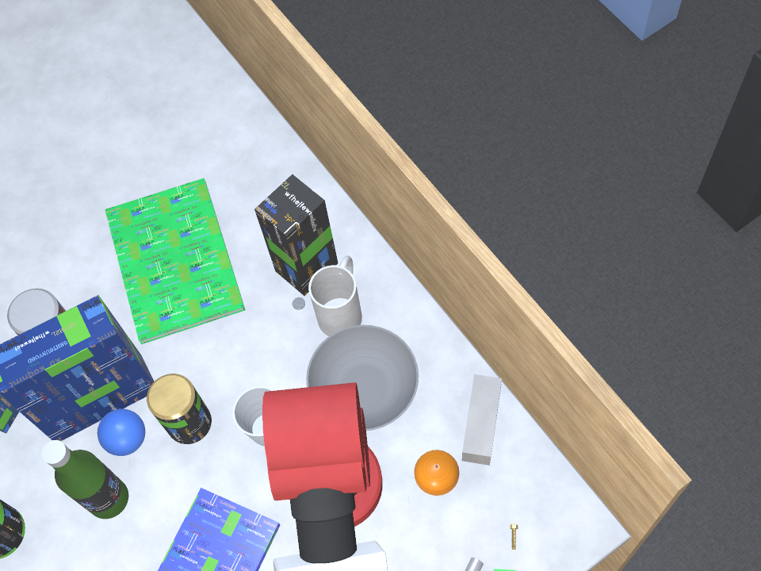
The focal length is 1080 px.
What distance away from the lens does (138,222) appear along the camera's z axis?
1.706 meters

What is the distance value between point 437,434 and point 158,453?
40.2cm

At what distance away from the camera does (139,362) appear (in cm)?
151.8

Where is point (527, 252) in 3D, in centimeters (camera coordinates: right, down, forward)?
(33.3, -7.5, 245.0)

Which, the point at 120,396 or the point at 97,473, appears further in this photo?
the point at 120,396

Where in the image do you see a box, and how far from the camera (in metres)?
(72,370), 1.419 metres

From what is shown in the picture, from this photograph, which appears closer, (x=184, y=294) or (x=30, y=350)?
(x=30, y=350)

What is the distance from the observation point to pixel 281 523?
59.19 inches

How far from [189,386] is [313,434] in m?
0.301

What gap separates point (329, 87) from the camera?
150.6cm

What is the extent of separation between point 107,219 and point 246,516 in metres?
0.537

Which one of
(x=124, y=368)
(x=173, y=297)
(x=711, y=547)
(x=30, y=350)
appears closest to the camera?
(x=30, y=350)

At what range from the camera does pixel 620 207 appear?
2485 mm

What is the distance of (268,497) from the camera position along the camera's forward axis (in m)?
1.520

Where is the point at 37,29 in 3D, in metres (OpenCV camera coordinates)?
(-0.601, -0.448, 1.897)

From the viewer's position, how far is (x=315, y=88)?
1.567 meters

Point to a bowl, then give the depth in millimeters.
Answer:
(370, 368), 1589 millimeters

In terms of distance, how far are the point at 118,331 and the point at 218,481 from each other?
0.265 m

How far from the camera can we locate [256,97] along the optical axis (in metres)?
1.809
